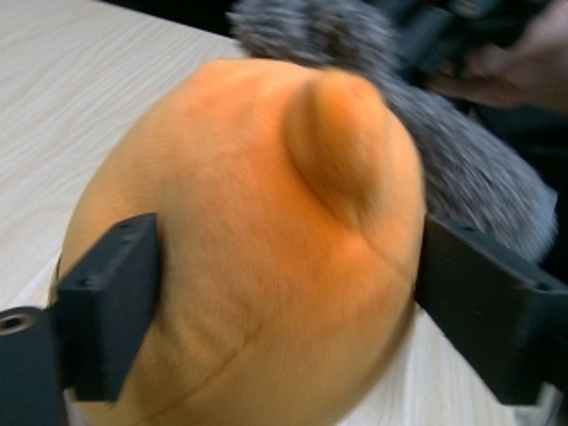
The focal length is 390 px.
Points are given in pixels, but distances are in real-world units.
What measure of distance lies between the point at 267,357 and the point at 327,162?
0.131ft

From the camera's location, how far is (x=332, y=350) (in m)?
0.077

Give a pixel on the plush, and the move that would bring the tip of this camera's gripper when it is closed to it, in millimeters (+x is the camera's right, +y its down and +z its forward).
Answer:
[261, 220], offset (-6, -6, -36)

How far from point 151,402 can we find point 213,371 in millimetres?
17

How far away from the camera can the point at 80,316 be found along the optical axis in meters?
0.059

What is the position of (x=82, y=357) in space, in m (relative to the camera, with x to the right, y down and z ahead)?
(-0.032, 0.023, 0.059)

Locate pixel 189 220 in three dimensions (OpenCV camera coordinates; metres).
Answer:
(-0.021, 0.002, 0.082)

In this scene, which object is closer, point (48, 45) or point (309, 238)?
point (309, 238)

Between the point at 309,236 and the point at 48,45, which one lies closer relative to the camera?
the point at 309,236

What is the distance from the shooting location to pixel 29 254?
0.183m

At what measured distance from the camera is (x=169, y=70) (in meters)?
0.364

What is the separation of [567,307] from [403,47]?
0.344 feet

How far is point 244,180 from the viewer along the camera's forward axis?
7.9 centimetres

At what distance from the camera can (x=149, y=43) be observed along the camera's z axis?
0.400 m

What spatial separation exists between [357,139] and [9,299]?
173 millimetres

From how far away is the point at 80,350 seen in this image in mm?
59

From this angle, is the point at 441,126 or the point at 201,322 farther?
the point at 441,126

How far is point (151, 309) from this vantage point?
80 millimetres
